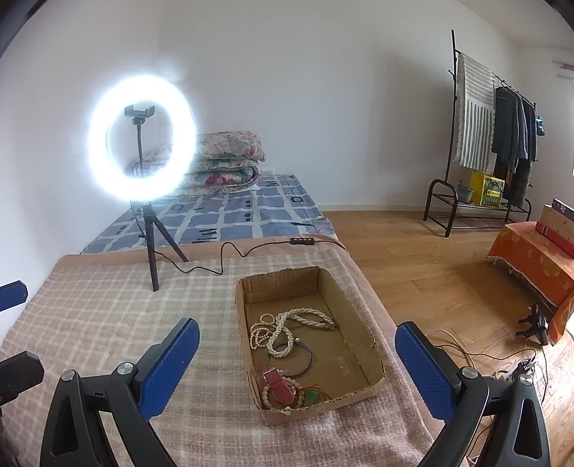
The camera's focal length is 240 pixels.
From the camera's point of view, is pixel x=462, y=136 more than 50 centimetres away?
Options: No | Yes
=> Yes
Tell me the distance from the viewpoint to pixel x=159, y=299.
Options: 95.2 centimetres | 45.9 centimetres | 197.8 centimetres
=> 45.9 centimetres
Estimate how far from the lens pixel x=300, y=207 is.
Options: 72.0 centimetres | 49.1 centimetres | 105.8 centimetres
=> 105.8 centimetres
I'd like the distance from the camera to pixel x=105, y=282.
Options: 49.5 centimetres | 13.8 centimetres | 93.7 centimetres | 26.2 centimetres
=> 49.5 centimetres
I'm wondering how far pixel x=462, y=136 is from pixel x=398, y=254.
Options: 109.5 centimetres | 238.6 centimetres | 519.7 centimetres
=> 109.5 centimetres
